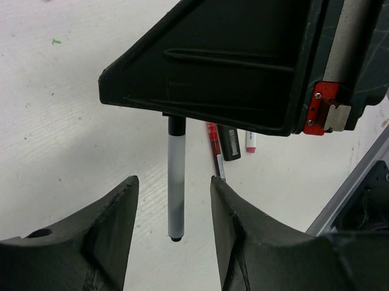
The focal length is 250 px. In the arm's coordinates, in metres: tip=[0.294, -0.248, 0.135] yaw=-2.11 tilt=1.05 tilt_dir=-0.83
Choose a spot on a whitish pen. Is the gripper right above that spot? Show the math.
Whitish pen: pixel (175, 174)
Spot straight below the gripper: (177, 179)
Offset right in the image ≈ -0.007 m
Offset up in the image ≈ 0.003 m
Image right, in the arm's axes = (cos(yaw), sin(yaw)) = (cos(-2.11), sin(-2.11)) = (-0.513, -0.858)
Image up, in the arm's axes = (-sin(yaw), cos(yaw)) = (0.858, -0.513)
Move = offset right · image right + offset up · image up = -0.007 · (-0.513, -0.858) + 0.003 · (0.858, -0.513) = (0.006, 0.004) m
Goal = tip + move = (0.294, -0.248) + (0.006, 0.004) = (0.300, -0.244) m
Distance to move = √(0.006² + 0.004²) = 0.007 m
Lined up (within 0.02 m)? 0.007 < 0.02, so yes
